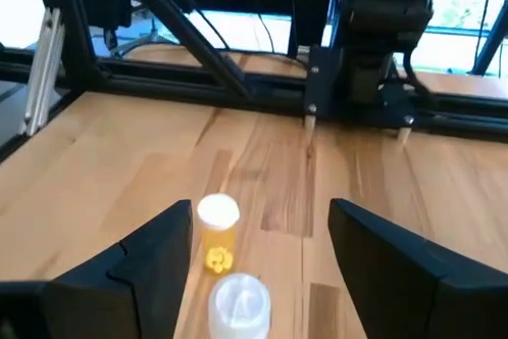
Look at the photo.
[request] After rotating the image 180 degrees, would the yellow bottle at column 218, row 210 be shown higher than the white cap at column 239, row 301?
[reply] no
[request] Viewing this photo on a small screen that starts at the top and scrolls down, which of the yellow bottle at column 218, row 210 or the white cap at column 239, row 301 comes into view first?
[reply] the yellow bottle
